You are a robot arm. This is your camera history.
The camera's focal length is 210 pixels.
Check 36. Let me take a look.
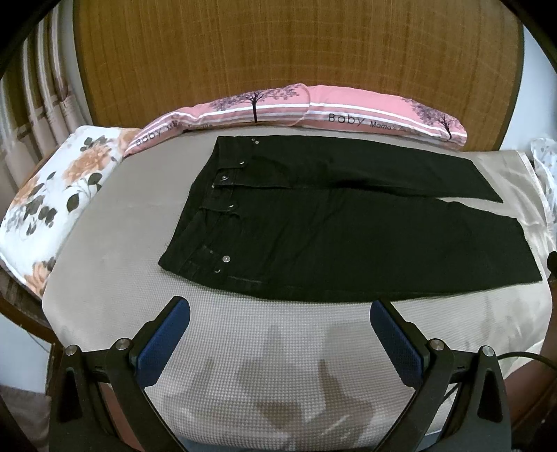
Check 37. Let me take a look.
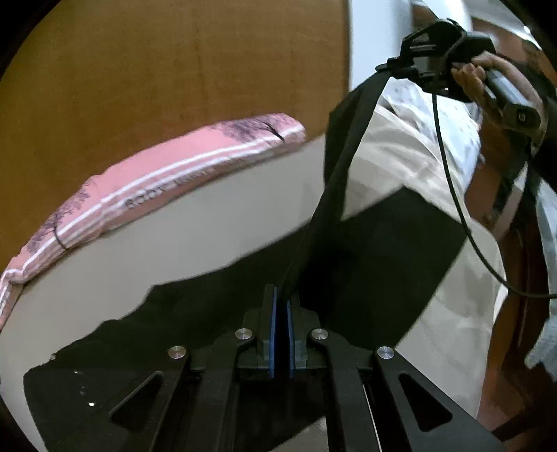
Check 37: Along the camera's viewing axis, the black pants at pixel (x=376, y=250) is 11.3 inches out.
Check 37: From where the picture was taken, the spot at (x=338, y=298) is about 9.2 inches away.
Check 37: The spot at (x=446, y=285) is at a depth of 9.1 inches.
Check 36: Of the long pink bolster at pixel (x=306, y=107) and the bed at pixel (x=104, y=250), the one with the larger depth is the long pink bolster.
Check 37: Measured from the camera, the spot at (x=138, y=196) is 14.3 inches away.
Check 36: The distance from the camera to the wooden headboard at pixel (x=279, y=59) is 20.1 inches.
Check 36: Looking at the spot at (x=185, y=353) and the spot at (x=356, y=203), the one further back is the spot at (x=356, y=203).
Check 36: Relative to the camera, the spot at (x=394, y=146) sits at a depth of 18.3 inches.
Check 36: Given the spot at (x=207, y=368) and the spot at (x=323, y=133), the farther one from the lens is the spot at (x=323, y=133).
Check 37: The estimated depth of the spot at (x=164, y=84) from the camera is 15.6 inches.
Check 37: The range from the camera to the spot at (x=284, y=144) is 21.3 inches.
